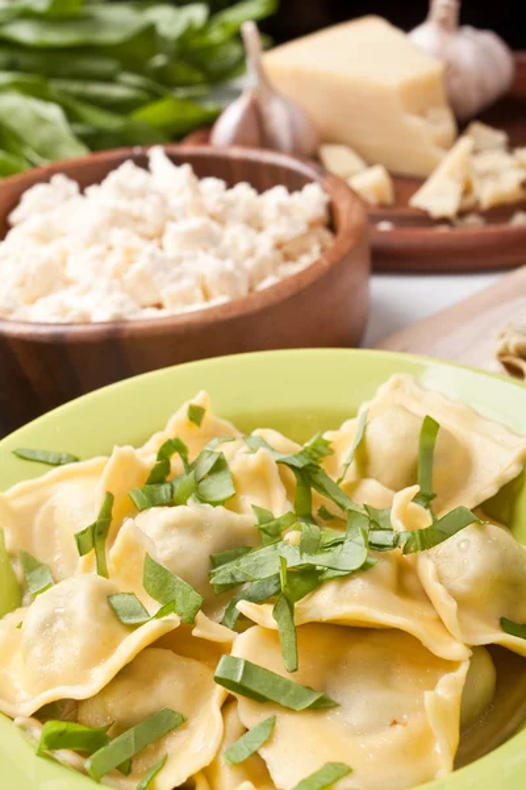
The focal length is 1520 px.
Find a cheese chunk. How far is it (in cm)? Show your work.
Position in the image: (370, 92)
Edges: (286, 44), (451, 144)
Apparent span = √((451 - 286)² + (144 - 44)²) = 193 px
Physical span ≈ 8.6 cm
Depth = focal length · physical span / apparent span = 1520 · 8.6 / 193 = 67.7 cm
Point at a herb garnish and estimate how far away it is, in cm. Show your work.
Position in the image: (267, 685)
Edges: (216, 669), (337, 706)
Apparent span = √((337 - 216)² + (706 - 669)²) = 127 px
Physical span ≈ 3.0 cm
Depth = focal length · physical span / apparent span = 1520 · 3.0 / 127 = 35.9 cm
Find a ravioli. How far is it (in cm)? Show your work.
Position in the image: (372, 605)
Edges: (241, 602), (467, 649)
Apparent span = √((467 - 241)² + (649 - 602)²) = 231 px
Physical span ≈ 5.7 cm
Depth = focal length · physical span / apparent span = 1520 · 5.7 / 231 = 37.5 cm
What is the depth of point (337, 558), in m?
0.377
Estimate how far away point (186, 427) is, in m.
0.424
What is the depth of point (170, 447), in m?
0.414
